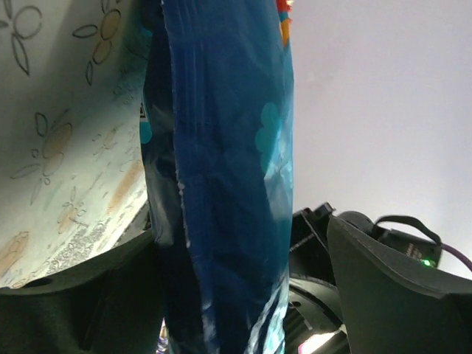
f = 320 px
Could you estimate how far the glossy blue plastic candy bag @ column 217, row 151 is from the camera?
A: 4 cm B: 12 cm C: 8 cm D: 6 cm
C
